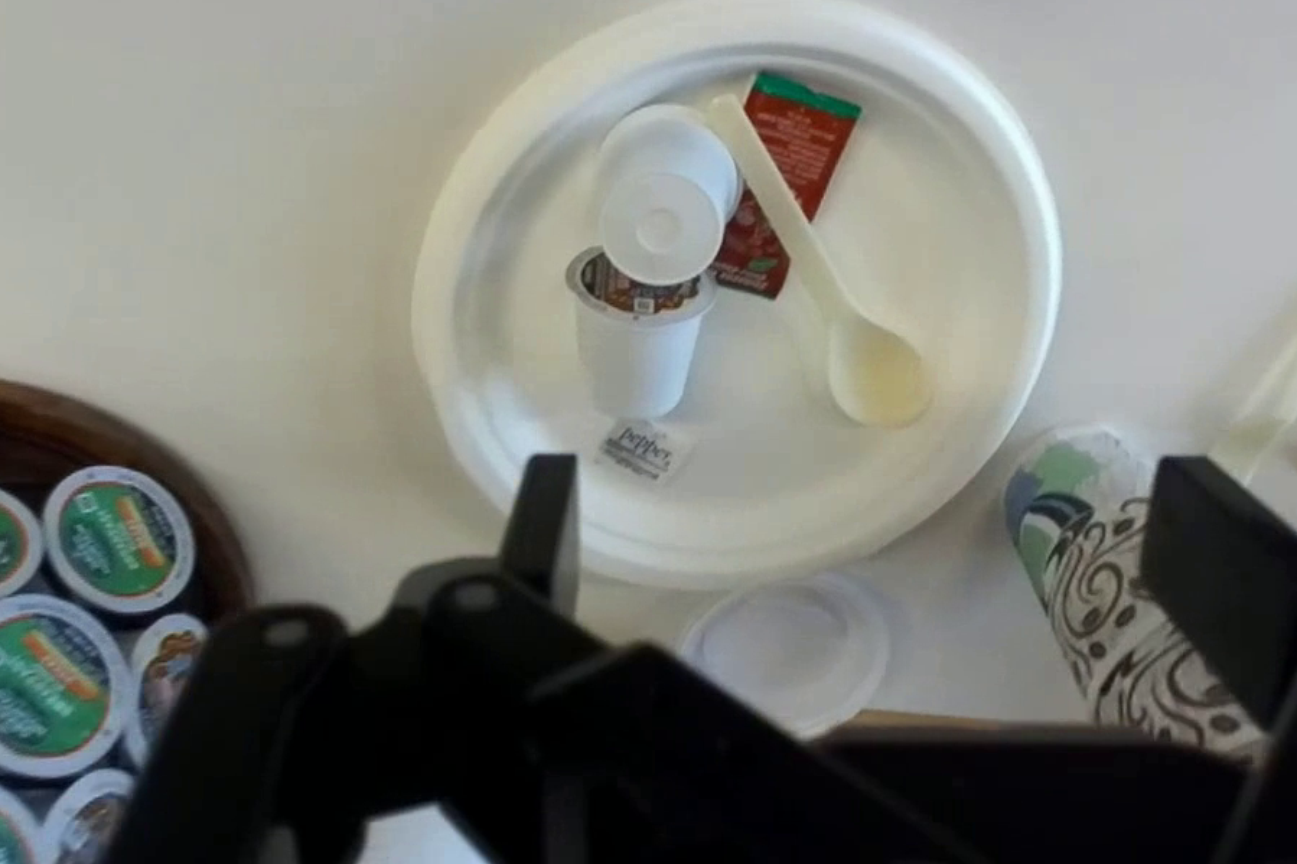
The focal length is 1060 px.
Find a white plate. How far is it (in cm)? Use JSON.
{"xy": [802, 489], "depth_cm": 41.7}
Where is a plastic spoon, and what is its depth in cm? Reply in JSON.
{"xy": [873, 359], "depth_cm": 39.1}
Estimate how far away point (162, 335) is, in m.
0.367
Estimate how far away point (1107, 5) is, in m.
0.348
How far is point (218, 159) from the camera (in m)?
0.340
